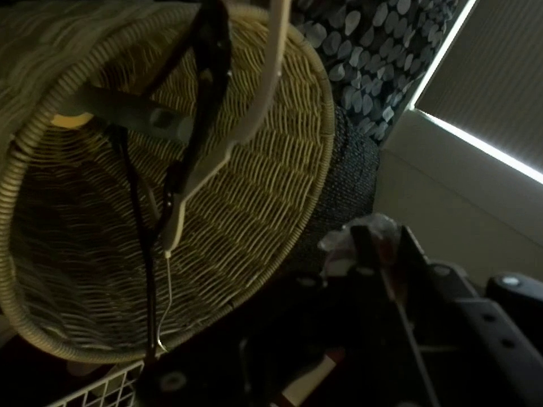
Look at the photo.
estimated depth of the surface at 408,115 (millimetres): 1363
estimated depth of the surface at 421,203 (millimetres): 1400
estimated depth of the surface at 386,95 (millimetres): 1133
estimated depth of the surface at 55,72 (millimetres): 197
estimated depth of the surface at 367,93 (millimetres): 1040
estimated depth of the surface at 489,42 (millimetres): 1178
